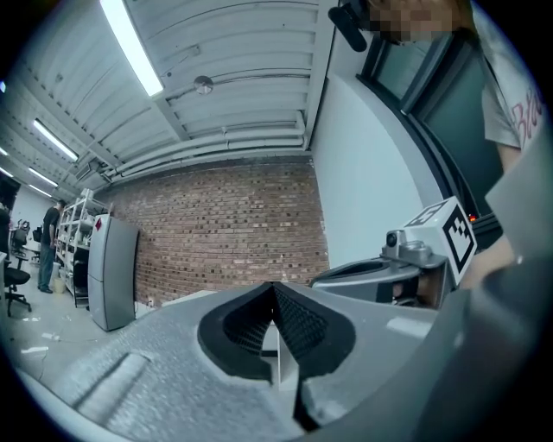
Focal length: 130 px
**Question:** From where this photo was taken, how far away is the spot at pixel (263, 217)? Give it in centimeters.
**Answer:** 155.7 centimeters

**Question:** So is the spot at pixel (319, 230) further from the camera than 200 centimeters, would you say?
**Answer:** nope

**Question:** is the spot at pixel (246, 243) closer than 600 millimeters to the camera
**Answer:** nope

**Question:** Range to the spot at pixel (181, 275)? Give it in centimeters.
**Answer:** 135.7 centimeters

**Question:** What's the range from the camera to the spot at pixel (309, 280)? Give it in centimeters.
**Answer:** 132.5 centimeters

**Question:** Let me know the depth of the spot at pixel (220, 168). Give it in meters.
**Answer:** 1.811 meters

